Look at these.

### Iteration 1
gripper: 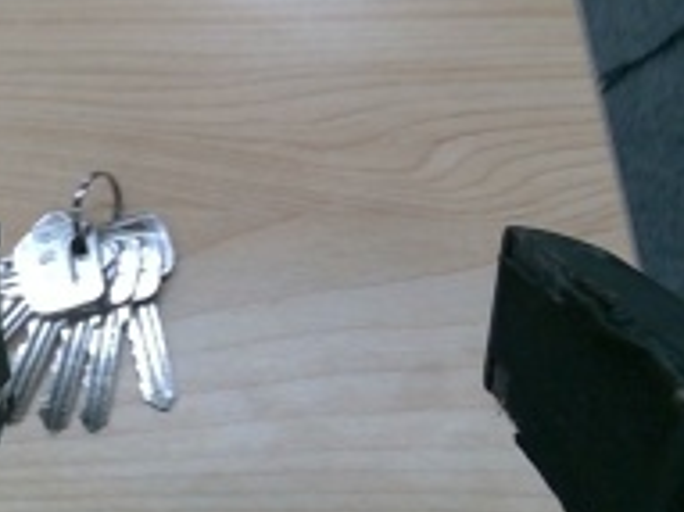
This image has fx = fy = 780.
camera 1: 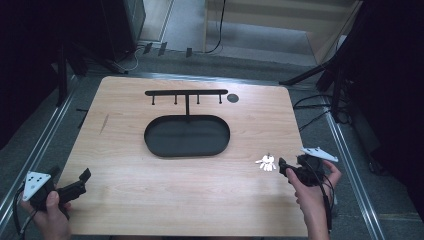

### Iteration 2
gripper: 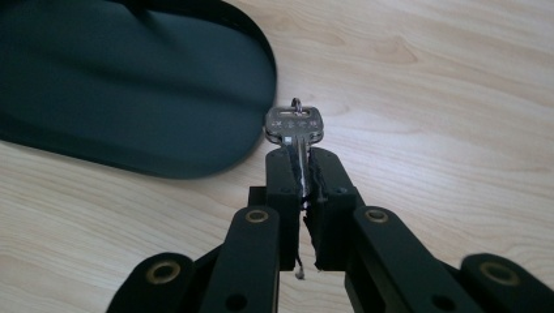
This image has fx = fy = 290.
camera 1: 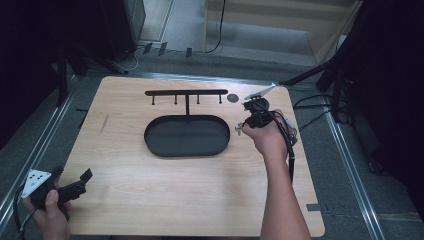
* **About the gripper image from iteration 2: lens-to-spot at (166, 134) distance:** 250 mm
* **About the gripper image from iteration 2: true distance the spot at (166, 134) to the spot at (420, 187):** 225 mm
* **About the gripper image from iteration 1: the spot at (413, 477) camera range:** 188 mm
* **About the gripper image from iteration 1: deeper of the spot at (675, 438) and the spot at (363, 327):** the spot at (363, 327)
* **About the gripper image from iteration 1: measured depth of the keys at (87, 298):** 192 mm
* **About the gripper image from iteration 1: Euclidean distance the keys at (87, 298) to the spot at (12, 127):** 60 mm
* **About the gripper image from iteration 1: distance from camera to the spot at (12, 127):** 210 mm
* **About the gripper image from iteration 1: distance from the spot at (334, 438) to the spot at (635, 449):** 115 mm
